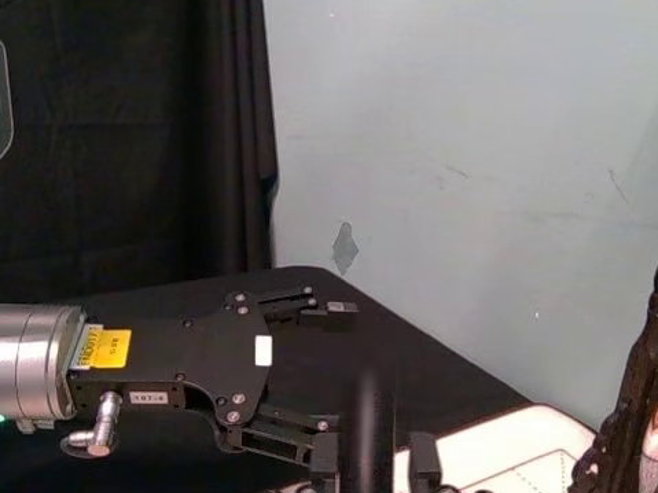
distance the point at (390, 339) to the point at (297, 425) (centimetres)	33.9
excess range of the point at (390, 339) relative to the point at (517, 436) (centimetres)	16.5
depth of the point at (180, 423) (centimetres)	43.0
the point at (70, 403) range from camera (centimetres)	25.9
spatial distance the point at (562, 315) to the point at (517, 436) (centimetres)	10.7
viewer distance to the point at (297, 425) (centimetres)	24.8
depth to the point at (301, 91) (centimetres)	79.6
